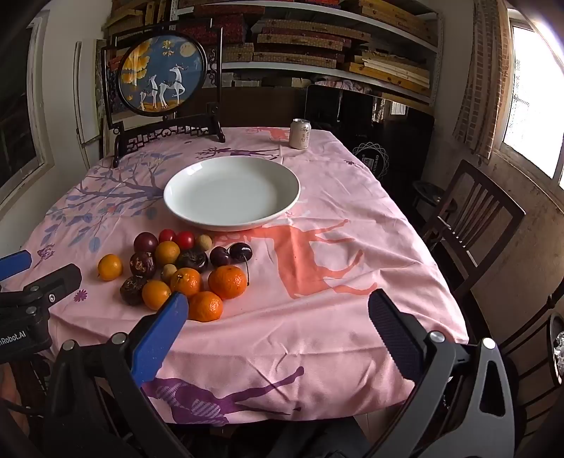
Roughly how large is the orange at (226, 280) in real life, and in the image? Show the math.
Real size ~ 3.8 cm
Opposite edges: (220, 266), (234, 297)
Size in pixels = sqrt((234 - 220)**2 + (297 - 266)**2) = 34 px
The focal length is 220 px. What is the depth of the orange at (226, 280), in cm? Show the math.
Distance = focal length * real size / size in pixels = 220 * 3.8 / 34 = 24.6 cm
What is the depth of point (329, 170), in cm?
52.8
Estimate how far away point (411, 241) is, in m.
0.33
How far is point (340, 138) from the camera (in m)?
1.27
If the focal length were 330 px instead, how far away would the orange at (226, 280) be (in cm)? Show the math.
Distance = focal length * real size / size in pixels = 330 * 3.8 / 34 = 36.9 cm
